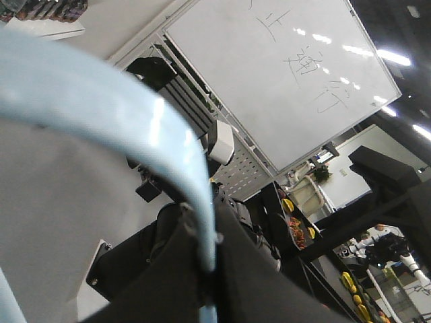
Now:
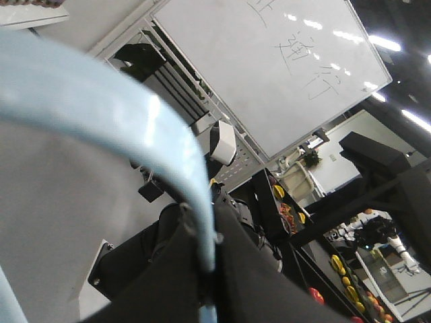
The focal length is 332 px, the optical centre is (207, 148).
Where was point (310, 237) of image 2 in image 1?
[319, 252]
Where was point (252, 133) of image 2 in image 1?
[261, 146]
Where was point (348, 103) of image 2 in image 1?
[358, 117]
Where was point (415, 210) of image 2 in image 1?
[425, 225]
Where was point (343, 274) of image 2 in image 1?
[354, 292]
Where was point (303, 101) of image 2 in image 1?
[312, 114]
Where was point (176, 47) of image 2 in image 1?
[187, 61]
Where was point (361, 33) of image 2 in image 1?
[369, 48]
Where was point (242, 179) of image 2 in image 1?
[251, 192]
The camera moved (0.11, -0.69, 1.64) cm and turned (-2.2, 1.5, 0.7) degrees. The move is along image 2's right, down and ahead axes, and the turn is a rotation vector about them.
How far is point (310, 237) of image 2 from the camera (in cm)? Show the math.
Match in image 1: (319, 252)
Lens distortion: small
Without the rotation = (319, 252) rotated by (2.2, -1.5, -0.7) degrees = (309, 236)
Shift in x = 309 - 310 = -1 px, too small to triangulate
Depth by eye ≈ 167.5 cm
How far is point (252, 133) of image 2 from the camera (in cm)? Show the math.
Match in image 1: (261, 146)
Lens distortion: small
Without the rotation = (261, 146) rotated by (2.2, -1.5, -0.7) degrees = (252, 133)
Shift in x = 252 - 252 = 0 px, too small to triangulate
Depth by eye ≈ 217.7 cm
